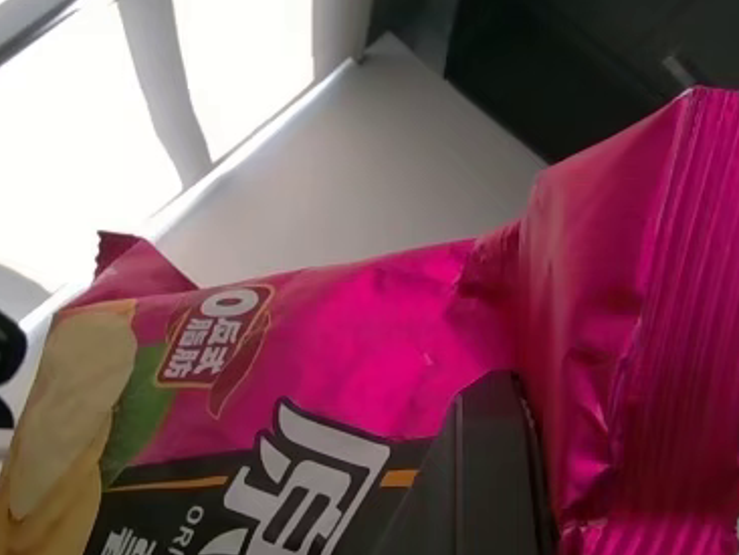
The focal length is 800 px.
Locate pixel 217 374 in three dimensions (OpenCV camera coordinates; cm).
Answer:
(-2.6, 1.7, 13.9)

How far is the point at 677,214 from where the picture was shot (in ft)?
0.252

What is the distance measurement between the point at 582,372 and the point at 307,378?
0.200ft

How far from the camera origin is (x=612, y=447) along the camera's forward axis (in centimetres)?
7.2

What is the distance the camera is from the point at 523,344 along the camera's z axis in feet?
0.326

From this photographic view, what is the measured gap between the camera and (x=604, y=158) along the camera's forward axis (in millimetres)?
91

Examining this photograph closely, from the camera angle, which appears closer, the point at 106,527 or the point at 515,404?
the point at 515,404

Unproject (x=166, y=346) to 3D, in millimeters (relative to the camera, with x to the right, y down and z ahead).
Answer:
(-37, 13, 150)

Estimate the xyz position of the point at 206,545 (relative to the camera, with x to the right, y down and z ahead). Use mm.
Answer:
(-25, 41, 121)

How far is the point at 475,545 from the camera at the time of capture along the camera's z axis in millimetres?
67

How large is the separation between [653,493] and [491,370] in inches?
1.62

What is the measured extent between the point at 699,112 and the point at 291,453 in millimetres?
76

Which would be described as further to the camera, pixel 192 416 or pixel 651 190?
pixel 192 416

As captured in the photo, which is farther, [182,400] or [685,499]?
[182,400]

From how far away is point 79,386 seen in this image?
156 millimetres

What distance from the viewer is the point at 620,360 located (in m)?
0.074

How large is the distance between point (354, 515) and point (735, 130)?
69mm

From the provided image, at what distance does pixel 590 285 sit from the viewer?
0.081 m

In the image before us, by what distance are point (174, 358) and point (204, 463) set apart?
2.4 cm

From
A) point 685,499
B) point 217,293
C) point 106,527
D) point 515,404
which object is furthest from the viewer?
point 217,293

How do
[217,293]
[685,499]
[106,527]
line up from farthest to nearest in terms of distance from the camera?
1. [217,293]
2. [106,527]
3. [685,499]

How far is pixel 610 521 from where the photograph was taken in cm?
7.0
